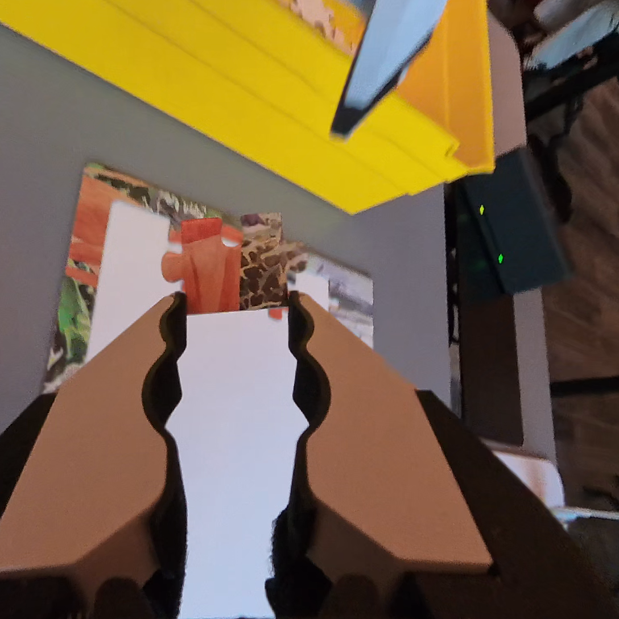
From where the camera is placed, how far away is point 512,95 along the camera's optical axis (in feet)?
2.066

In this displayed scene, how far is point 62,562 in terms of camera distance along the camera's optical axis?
0.056 meters

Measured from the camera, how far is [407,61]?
130 mm

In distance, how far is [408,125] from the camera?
26.1 cm

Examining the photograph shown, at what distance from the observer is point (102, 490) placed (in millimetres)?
67

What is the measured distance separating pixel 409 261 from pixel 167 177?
0.219 meters

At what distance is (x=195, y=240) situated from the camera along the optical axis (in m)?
0.149

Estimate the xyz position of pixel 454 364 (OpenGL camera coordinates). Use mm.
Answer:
(122, -53, -429)

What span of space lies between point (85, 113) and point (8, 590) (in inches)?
9.46

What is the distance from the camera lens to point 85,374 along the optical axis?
0.092m

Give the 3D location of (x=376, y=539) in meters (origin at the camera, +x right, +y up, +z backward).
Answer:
(0.009, -0.033, -0.066)

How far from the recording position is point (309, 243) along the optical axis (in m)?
0.325

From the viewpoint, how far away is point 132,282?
0.228 meters

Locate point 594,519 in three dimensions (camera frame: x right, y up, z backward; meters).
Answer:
(1.230, -0.955, -2.195)
